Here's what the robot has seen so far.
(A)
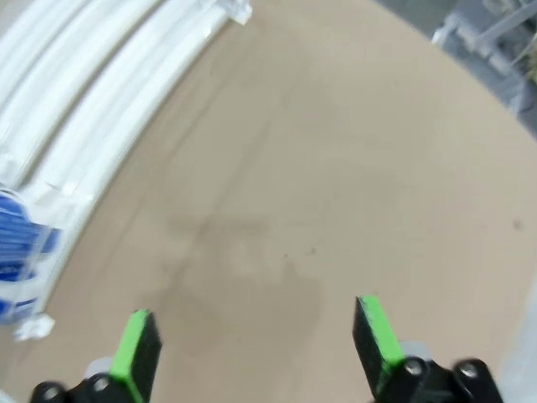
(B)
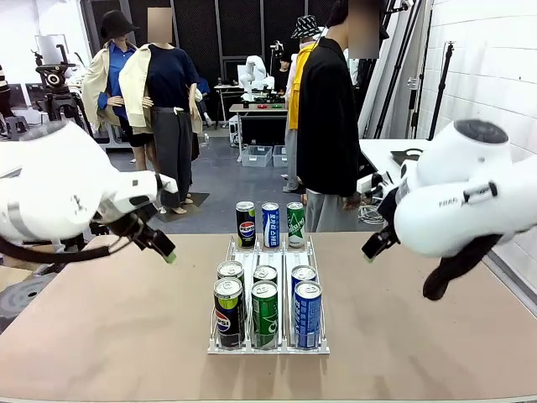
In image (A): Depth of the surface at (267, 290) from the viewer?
0.301m from the camera.

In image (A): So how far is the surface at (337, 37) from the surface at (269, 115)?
I get 0.124m.

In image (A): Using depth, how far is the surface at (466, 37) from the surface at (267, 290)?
Looks like 1.820m.

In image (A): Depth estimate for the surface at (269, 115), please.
It's roughly 0.322m from the lens.

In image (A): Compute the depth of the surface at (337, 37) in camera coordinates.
About 0.348m.

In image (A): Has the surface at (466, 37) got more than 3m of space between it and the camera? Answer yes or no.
no

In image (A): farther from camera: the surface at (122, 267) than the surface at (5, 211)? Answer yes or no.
yes

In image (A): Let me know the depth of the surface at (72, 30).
Close to 0.292m.

